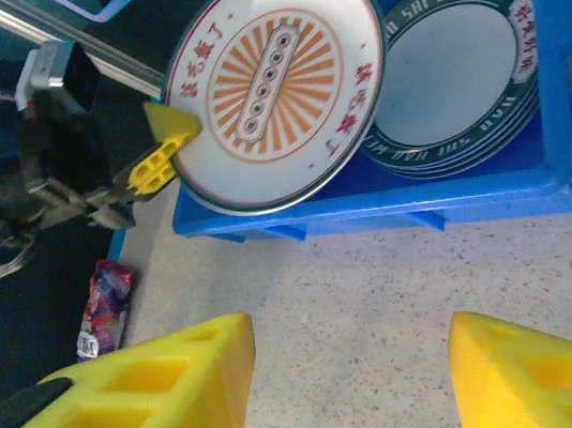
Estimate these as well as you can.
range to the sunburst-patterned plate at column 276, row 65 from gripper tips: 23.4 centimetres
